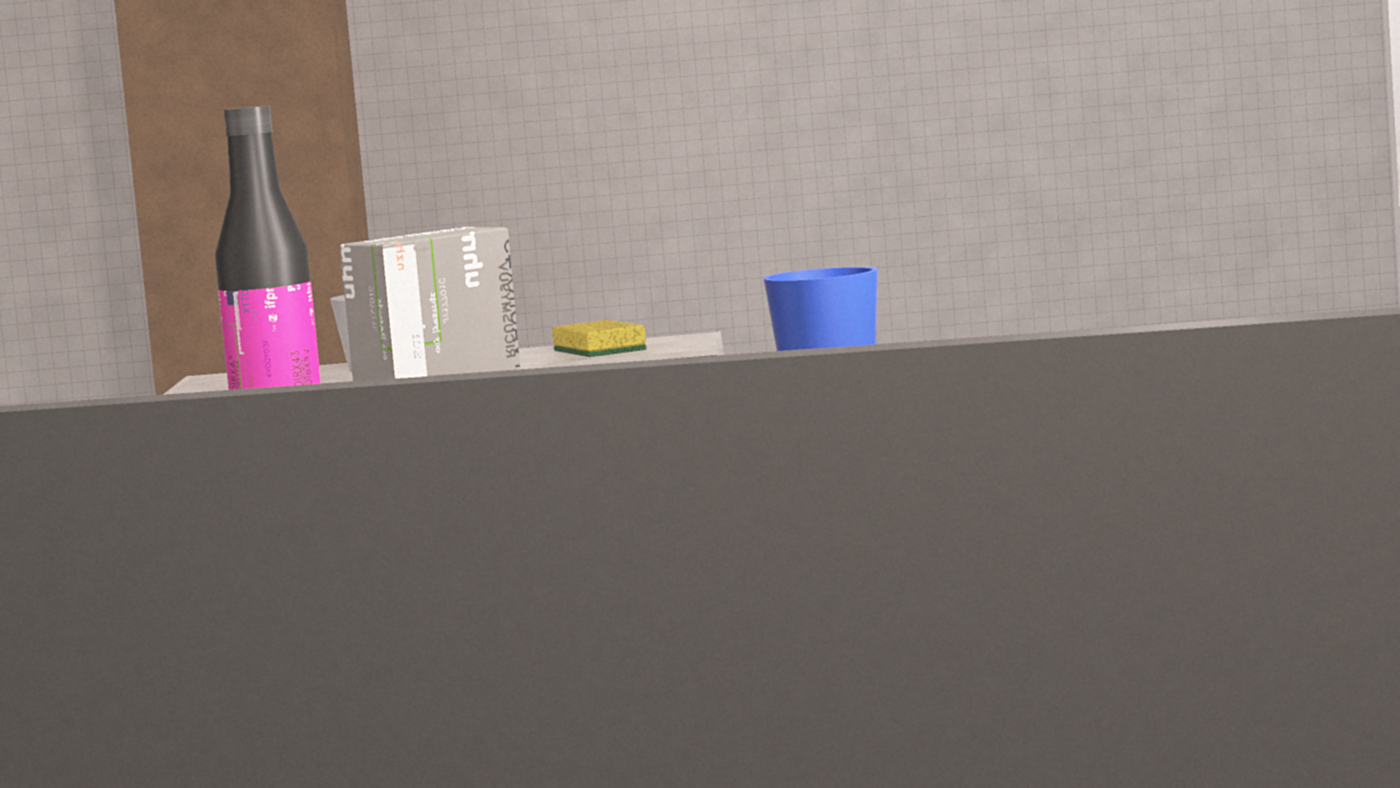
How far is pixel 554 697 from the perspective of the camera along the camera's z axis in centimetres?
115.7

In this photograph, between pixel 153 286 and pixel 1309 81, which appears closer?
pixel 153 286

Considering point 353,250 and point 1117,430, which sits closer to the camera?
point 1117,430

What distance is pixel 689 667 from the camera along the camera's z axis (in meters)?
1.151

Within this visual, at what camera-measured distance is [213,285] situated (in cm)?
398.9

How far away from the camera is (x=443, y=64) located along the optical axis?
4.643 metres

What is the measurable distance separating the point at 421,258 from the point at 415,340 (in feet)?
0.133

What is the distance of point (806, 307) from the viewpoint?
6.315 ft

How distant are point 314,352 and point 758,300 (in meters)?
2.633

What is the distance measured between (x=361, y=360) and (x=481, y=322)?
63 millimetres

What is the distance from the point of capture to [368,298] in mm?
1577

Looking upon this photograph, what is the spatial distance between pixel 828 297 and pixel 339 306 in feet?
5.249

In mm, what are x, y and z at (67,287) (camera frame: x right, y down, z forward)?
(-927, -156, 4679)

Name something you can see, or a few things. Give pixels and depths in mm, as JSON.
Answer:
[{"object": "bottle", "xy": [262, 267], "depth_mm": 2051}]

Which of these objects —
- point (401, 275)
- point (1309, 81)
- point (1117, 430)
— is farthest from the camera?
point (1309, 81)

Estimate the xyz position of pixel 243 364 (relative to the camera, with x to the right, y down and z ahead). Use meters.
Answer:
(-0.295, -0.019, 2.063)

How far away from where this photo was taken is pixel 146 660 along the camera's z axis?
117.2 centimetres

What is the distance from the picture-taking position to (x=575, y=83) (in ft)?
15.251
